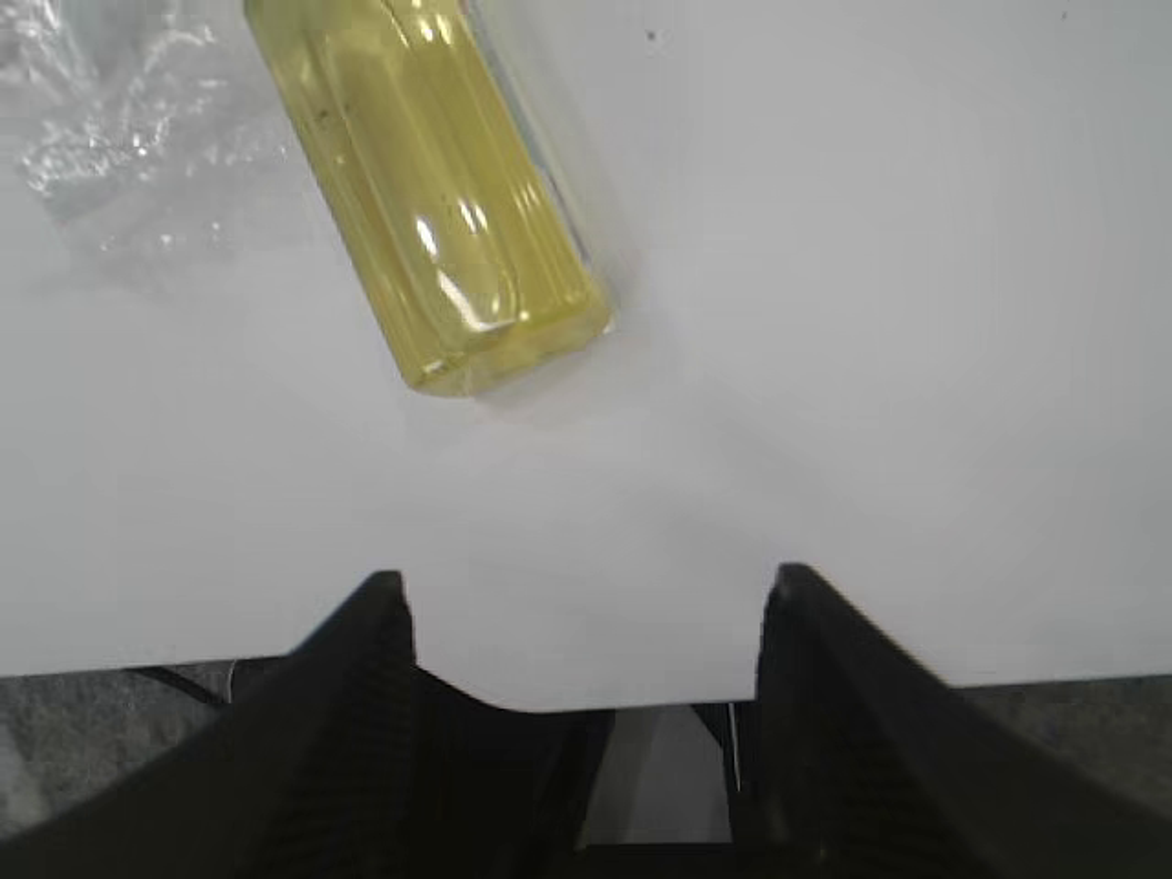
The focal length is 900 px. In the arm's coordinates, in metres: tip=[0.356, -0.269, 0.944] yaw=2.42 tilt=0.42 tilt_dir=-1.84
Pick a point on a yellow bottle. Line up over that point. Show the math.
Yellow bottle: at (482, 288)
Going straight down, the gripper lands at: (671, 454)
Offset right in the picture ~ -0.047 m
Offset up in the picture ~ 0.050 m
Picture right, in the arm's axes = (cos(yaw), sin(yaw)) = (cos(2.42), sin(2.42)) = (-0.751, 0.661)
Picture up, in the arm's axes = (-sin(yaw), cos(yaw)) = (-0.661, -0.751)
Move = offset right * picture right + offset up * picture up = -0.047 * (-0.751, 0.661) + 0.050 * (-0.661, -0.751) = (0.002, -0.069) m
New position = tip + move = (0.356, -0.269) + (0.002, -0.069) = (0.358, -0.338) m
Length of the move = sqrt(0.002**2 + (-0.069)**2) = 0.069 m
Lined up before the move (within 0.02 m)? 0.069 >= 0.02, so no
